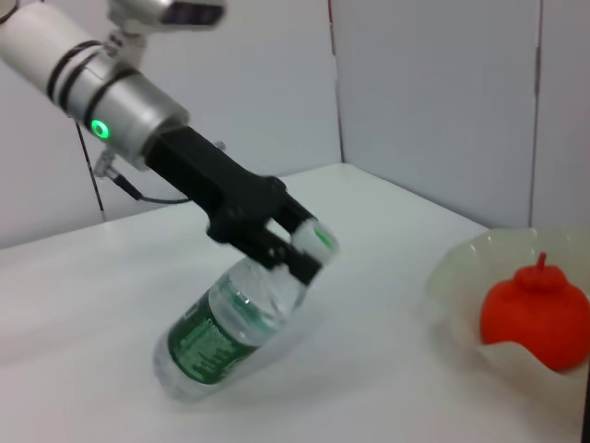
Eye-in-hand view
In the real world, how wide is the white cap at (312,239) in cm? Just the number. 3.4
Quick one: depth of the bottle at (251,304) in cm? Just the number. 40.3
